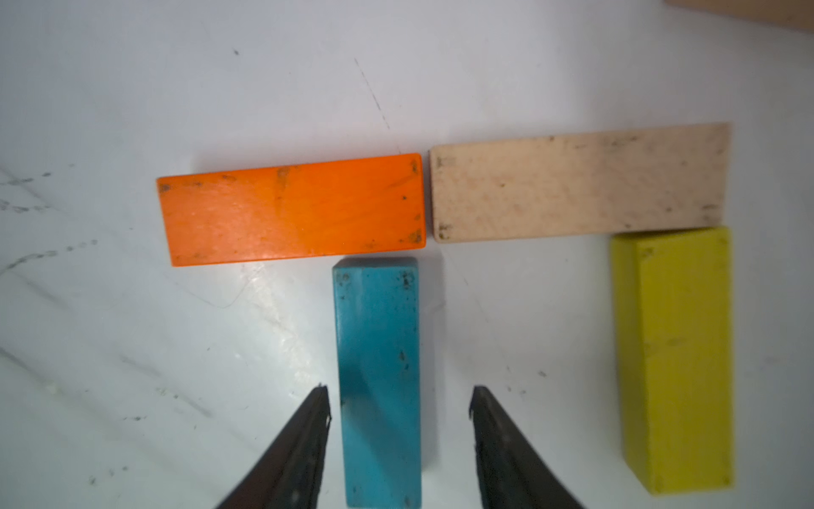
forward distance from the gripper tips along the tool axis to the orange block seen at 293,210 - 2 cm.
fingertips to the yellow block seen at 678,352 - 9 cm.
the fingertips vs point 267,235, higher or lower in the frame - Lower.
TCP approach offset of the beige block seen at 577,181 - 2 cm.
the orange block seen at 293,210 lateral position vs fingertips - Left 3 cm.
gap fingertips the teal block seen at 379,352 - 2 cm.
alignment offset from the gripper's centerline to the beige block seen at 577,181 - Right 5 cm and up 7 cm.
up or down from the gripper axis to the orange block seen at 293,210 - Up.
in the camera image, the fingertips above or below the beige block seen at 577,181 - Below.
